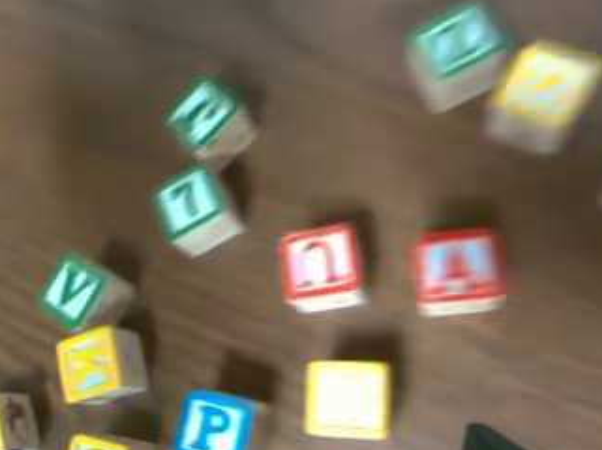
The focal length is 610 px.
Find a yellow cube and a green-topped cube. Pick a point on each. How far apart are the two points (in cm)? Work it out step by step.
Yellow cube: pixel (346, 383), depth: about 24.7 cm
Green-topped cube: pixel (458, 47), depth: about 26.5 cm
Difference across the image: about 15.3 cm
Depth difference = 26.5 - 24.7 = 1.8 cm
Straight-line distance = sqrt(difference across the image^2 + depth difference^2) = sqrt(15.3^2 + 1.8^2) = 15.4 cm
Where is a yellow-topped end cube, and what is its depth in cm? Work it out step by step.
Location: (542, 94)
Edge pixels: (512, 64), (586, 101)
Apparent size = sqrt((586 - 512)^2 + (101 - 64)^2) = 83 px
True size: about 3.3 cm
Depth = focal length * true size / apparent size = 610 * 3.3 / 83 = 24.3 cm
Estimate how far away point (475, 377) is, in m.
0.26
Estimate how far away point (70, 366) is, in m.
0.29
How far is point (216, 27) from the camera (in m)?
0.34
